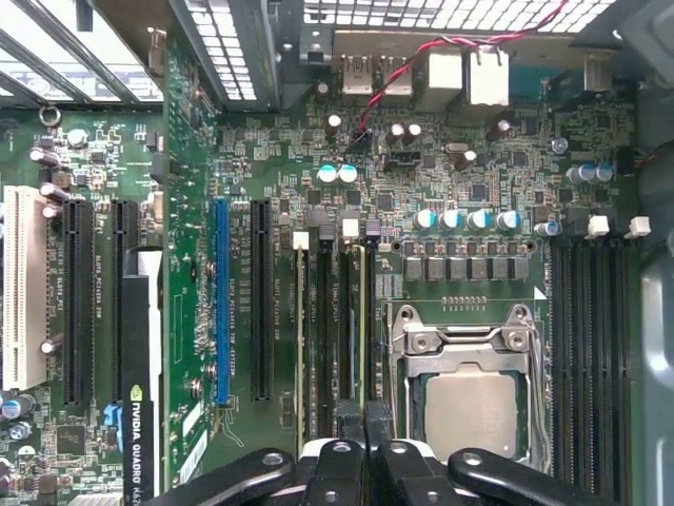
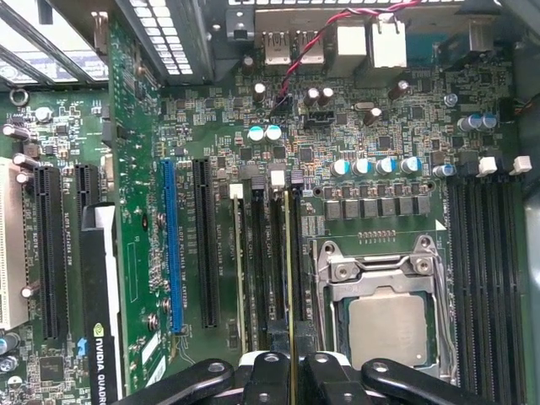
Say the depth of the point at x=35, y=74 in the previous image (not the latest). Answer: Roughly 16.5 cm.
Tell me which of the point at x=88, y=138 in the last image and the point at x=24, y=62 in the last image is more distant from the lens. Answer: My answer is the point at x=88, y=138 in the last image.
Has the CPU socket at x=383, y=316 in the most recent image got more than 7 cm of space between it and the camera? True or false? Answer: true
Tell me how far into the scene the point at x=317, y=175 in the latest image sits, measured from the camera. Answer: The point at x=317, y=175 in the latest image sits about 18.8 cm away.
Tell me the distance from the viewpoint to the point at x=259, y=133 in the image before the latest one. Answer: Looks like 19.5 cm.
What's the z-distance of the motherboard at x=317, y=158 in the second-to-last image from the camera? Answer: Around 19.7 cm.
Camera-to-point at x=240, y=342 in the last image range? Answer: 18.4 cm.
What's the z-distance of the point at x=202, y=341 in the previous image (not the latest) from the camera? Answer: 15.8 cm from the camera.
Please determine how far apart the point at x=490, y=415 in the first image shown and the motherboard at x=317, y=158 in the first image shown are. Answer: ~14.5 cm
